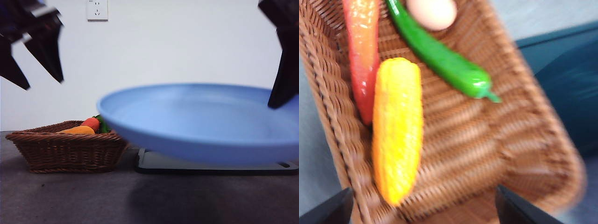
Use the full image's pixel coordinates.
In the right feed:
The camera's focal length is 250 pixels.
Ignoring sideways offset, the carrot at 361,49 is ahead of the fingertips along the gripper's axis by 0.156 metres.
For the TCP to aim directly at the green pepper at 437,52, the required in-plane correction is 0.013 metres to the right and 0.057 metres up.
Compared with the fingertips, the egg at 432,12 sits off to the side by 0.007 metres to the right.
